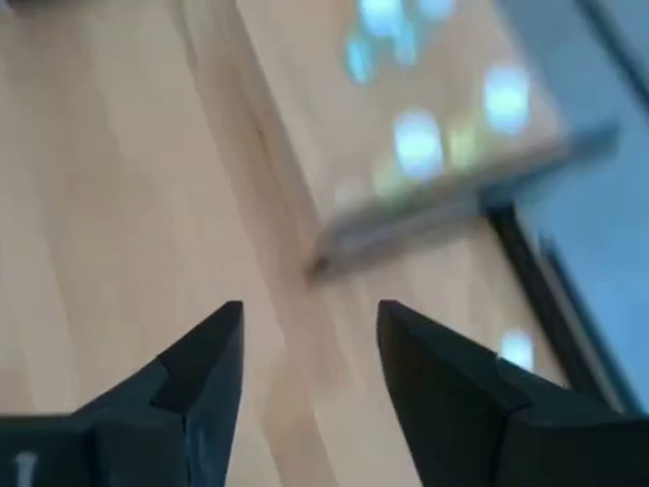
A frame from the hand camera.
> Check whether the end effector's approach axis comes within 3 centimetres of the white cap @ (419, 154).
Nope
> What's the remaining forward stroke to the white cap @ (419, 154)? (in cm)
16.4
